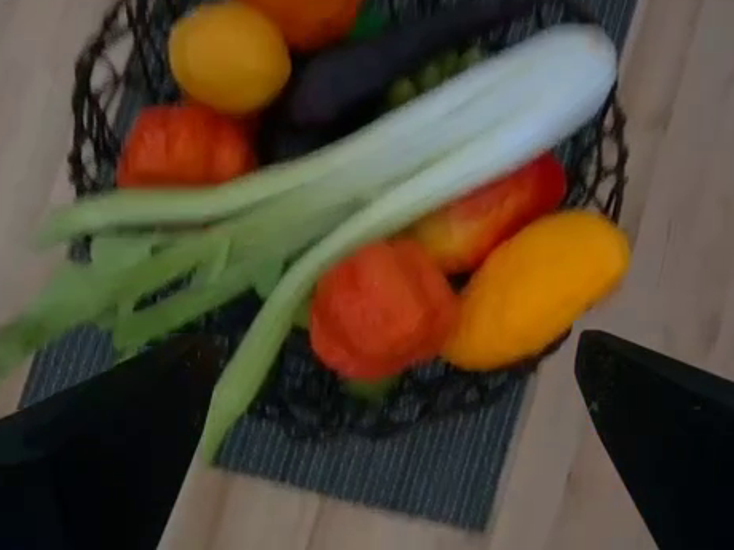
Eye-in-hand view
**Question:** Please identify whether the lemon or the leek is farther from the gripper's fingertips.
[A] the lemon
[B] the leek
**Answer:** [A]

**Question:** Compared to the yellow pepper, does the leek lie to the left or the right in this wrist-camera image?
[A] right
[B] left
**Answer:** [B]

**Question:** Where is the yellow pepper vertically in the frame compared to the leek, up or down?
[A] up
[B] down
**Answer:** [B]

